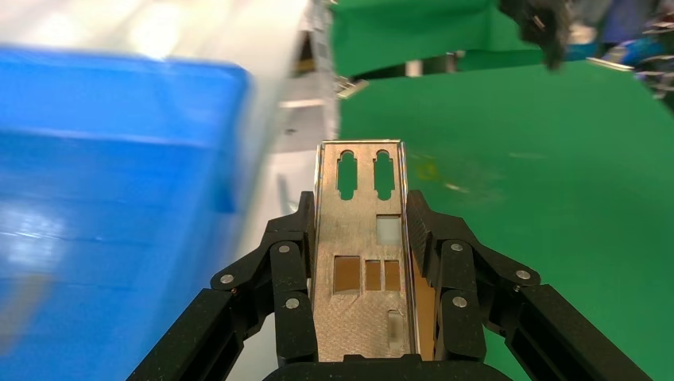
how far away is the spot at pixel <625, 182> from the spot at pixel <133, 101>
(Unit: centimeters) 69.0 centimeters.
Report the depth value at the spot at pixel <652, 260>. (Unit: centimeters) 47.6 centimeters.
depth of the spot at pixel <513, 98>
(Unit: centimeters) 70.6 centimeters.
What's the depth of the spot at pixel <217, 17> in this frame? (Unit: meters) 0.414 meters.
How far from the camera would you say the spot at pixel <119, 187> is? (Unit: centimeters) 24.5 centimeters.
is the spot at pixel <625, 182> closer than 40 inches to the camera Yes.
